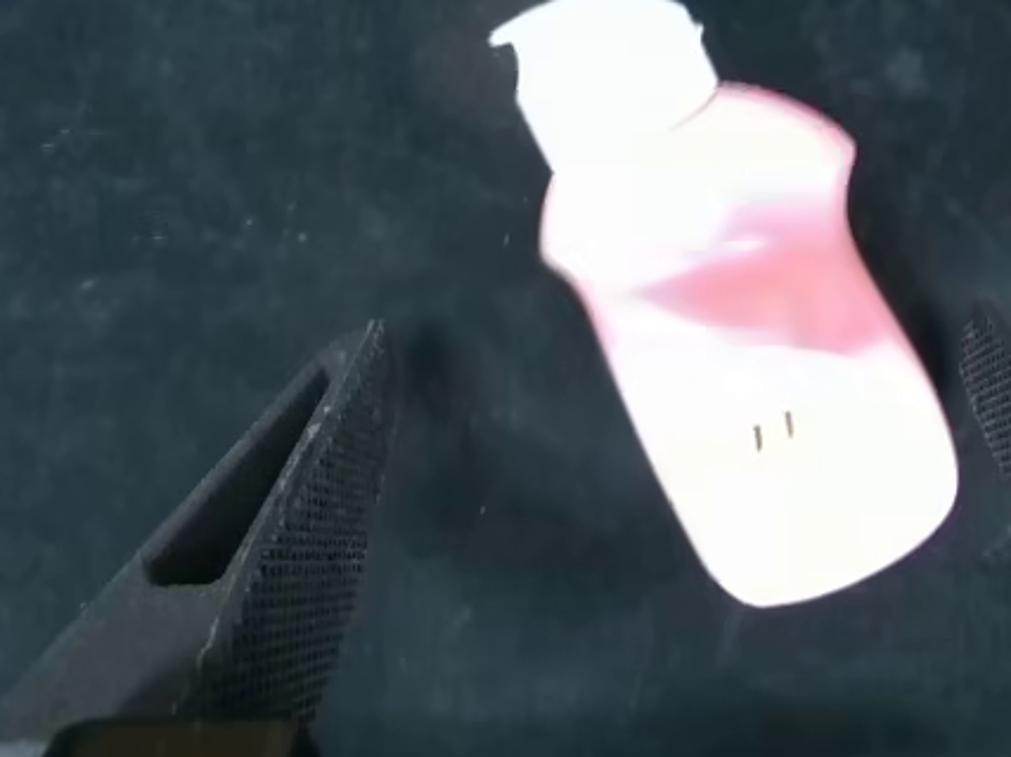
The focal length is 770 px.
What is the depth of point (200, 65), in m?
0.118
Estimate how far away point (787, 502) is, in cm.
13.7
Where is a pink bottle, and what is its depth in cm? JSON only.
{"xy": [737, 386], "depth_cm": 12.5}
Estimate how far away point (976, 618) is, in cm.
20.3
